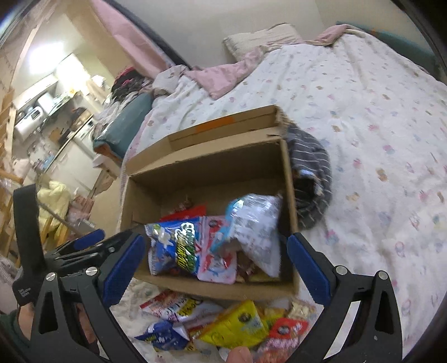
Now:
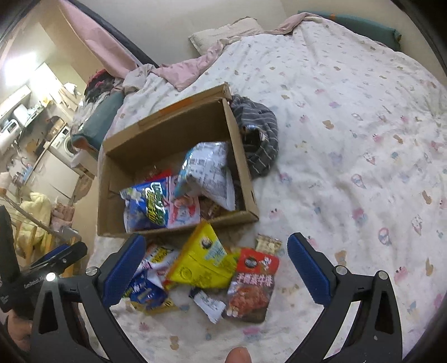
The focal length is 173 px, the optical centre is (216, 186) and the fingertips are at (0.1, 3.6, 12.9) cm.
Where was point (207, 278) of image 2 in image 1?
[238, 343]
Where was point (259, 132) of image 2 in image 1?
[314, 182]
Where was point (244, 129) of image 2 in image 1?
[297, 172]
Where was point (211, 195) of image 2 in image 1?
[255, 261]
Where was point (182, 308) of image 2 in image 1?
[203, 352]
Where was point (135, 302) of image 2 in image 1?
[158, 348]
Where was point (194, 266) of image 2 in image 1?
[227, 334]
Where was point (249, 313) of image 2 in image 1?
out of view
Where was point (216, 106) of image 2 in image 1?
[271, 148]
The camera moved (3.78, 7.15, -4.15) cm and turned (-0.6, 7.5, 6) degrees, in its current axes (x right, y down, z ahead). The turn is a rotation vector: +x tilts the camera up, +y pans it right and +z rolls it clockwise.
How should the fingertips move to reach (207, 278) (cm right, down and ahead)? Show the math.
In image 1: (238, 343)
Lens distortion: too large to triangulate
Estimated depth ≈ 18.4 cm
Right of the camera ≈ -1.1 cm
Down from the camera ≈ 11.0 cm
Offset = (right, down, depth) - fingertips = (-1.1, 11.0, 18.4) - (0.1, 3.6, 12.9) = (-1.2, 7.4, 5.5) cm
Between the fingers? no
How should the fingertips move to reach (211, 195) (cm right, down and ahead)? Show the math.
In image 1: (255, 261)
Lens distortion: too large to triangulate
Estimated depth ≈ 24.0 cm
Right of the camera ≈ -0.7 cm
Down from the camera ≈ 1.4 cm
Offset = (right, down, depth) - fingertips = (-0.7, 1.4, 24.0) - (0.1, 3.6, 12.9) = (-0.8, -2.2, 11.1) cm
Between the fingers? no
